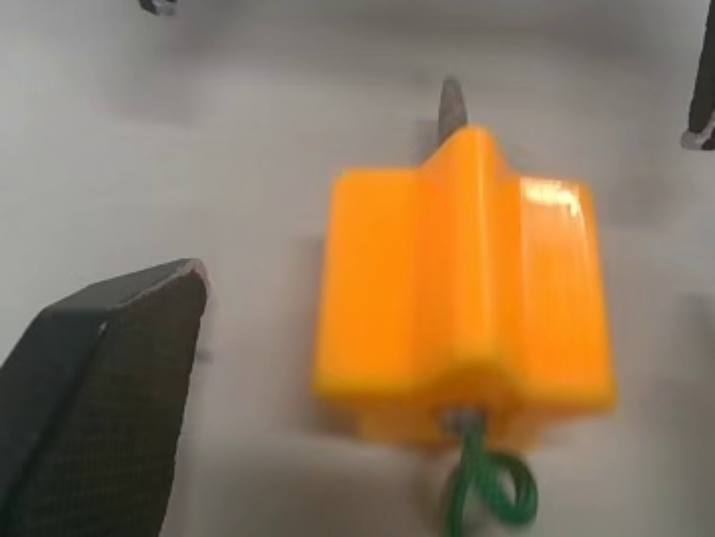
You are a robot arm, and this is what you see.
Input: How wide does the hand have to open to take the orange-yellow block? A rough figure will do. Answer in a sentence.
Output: It's about 31 mm across.
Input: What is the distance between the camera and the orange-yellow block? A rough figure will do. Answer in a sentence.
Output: The orange-yellow block sits about 82 mm away.
